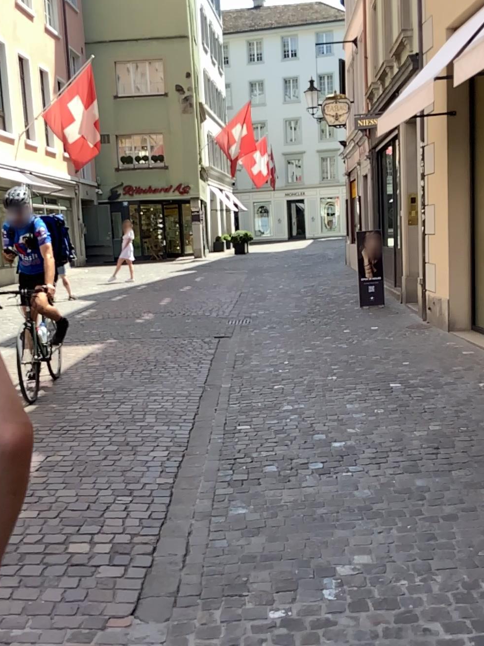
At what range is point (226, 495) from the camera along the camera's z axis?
4294 millimetres

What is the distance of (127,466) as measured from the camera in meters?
4.79

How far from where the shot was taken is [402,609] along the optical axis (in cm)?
292

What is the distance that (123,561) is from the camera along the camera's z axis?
11.6ft

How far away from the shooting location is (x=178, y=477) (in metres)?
4.61

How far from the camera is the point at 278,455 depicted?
193 inches

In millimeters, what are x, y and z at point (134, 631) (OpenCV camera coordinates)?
(-405, 1163, 2920)

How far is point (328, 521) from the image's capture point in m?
3.85

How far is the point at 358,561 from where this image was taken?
11.1 feet

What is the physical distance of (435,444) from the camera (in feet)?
16.1

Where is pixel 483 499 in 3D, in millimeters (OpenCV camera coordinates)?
(1236, 903, 3970)

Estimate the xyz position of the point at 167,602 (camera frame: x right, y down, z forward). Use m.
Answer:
(-0.30, 1.13, 3.14)
